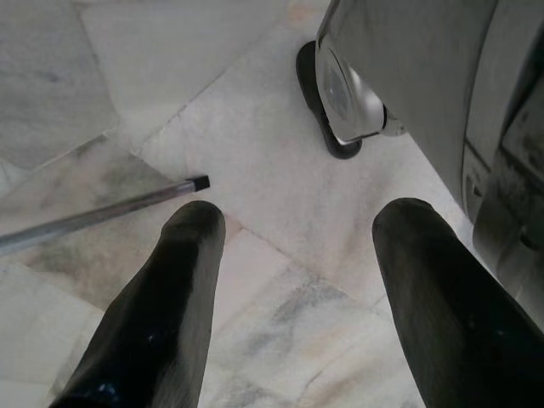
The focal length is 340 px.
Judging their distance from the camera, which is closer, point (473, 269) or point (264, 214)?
point (473, 269)

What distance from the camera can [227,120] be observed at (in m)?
0.548

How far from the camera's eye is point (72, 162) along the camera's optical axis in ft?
1.833

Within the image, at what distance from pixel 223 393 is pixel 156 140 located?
516mm

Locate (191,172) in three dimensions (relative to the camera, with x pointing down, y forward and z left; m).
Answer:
(-0.056, 0.569, 0.143)

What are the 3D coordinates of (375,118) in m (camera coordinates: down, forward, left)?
(-0.069, 0.270, -0.076)

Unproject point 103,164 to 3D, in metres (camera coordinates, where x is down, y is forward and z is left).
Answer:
(-0.070, 0.561, 0.288)

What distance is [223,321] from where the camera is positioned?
647 mm

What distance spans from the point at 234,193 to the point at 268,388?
41.1 cm

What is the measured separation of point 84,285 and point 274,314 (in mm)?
354

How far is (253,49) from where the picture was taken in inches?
20.43

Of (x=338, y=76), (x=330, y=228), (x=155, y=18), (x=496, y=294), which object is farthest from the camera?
(x=330, y=228)

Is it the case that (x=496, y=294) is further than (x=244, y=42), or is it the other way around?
(x=244, y=42)

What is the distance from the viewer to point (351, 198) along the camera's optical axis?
1.915 ft

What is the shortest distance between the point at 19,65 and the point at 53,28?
0.263 ft

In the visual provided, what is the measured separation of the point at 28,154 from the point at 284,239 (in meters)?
0.446

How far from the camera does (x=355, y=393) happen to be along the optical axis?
70.4cm

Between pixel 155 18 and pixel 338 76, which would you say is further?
pixel 155 18

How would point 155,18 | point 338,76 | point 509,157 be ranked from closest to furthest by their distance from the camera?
1. point 509,157
2. point 338,76
3. point 155,18

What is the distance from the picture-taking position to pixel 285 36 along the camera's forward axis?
51.4cm

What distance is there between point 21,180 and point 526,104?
685 mm

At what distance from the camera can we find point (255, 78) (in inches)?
20.90

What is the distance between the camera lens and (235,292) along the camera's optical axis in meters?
0.631
